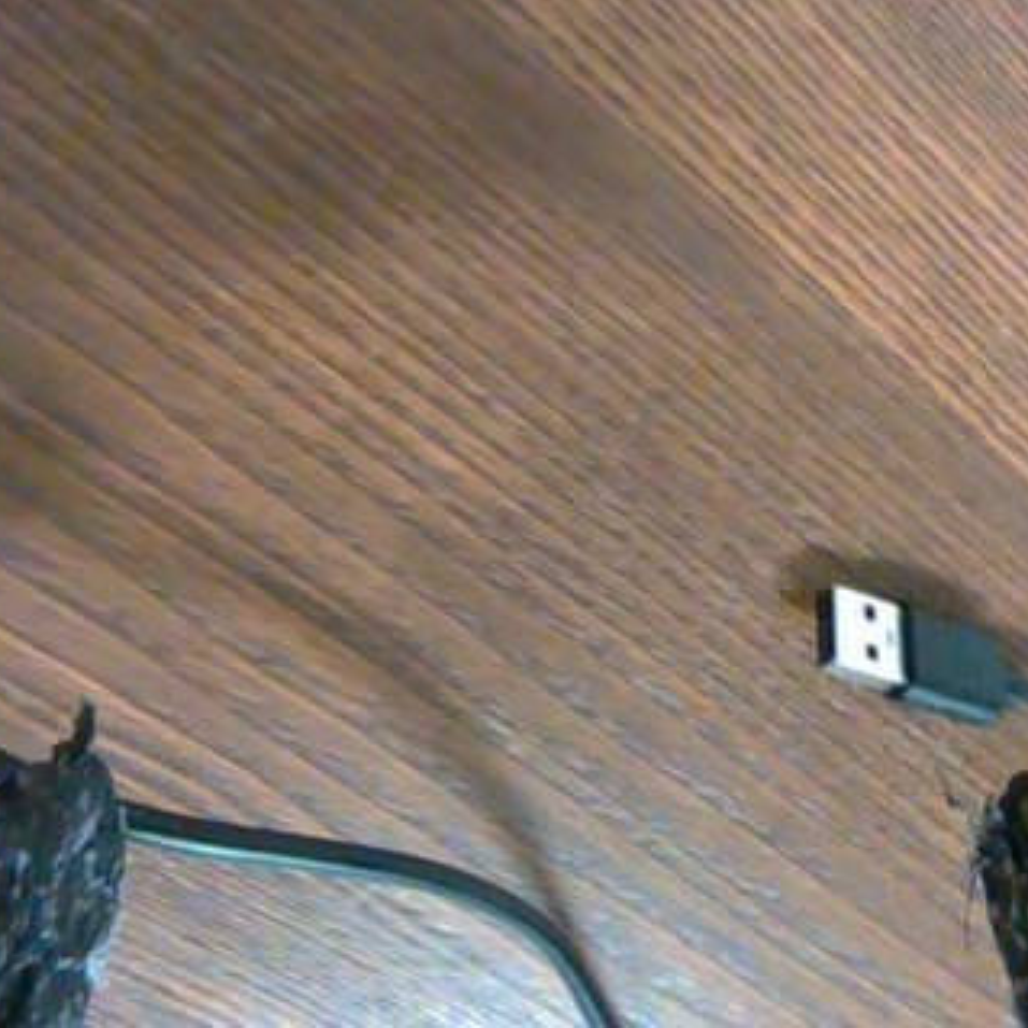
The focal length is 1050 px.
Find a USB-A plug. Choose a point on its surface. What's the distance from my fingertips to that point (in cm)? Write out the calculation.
Where the fingertips would meet: at (566, 820), depth ≈ 9.5 cm
USB-A plug: at (900, 652), depth ≈ 15.2 cm
Forward = object depth - fingertip depth = 15.2 - 9.5 = 5.7 cm
Right of the fingertips ≈ 4.8 cm
Down from the fingertips ≈ -0.4 cm
Straight-line distance = √(forward² + right² + down²) = √(5.7² + 4.8² + (-0.4)²) = 7.5 cm
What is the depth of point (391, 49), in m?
0.133
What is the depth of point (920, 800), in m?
0.163
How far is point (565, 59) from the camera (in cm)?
14.0
